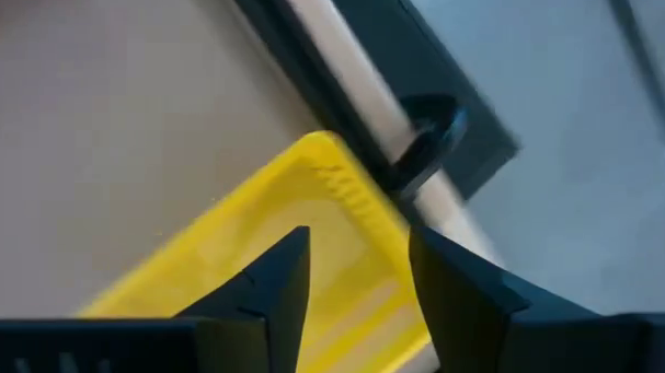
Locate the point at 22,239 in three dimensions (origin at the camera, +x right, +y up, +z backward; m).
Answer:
(-0.167, -0.028, -0.192)

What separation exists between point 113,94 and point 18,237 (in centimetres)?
9.3

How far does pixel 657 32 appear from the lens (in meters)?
1.189

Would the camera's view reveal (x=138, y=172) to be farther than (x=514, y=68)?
No

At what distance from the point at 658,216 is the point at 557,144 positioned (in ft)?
1.814

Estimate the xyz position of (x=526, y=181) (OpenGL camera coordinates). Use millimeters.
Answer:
(655, 18, -1179)

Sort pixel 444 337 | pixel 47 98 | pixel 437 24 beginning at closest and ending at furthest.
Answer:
pixel 444 337
pixel 47 98
pixel 437 24

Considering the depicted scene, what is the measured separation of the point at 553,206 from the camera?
1214 mm

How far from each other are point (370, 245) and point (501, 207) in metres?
1.096

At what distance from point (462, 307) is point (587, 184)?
1447 mm

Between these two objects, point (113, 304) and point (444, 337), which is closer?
point (444, 337)

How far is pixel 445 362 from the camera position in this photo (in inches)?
3.30

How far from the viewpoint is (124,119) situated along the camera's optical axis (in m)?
0.193

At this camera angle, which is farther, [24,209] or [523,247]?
[523,247]

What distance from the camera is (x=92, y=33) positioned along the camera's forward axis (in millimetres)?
184

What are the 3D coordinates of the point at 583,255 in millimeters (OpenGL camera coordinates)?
(919, -253, -1268)

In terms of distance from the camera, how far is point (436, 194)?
0.225 m

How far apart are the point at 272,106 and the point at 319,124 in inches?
1.14

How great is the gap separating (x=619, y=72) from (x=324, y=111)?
4.704 feet

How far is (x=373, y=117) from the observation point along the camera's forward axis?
213 millimetres

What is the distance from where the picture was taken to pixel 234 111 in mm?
203

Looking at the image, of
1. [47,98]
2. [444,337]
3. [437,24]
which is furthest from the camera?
[437,24]

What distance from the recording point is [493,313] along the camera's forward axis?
0.208 ft
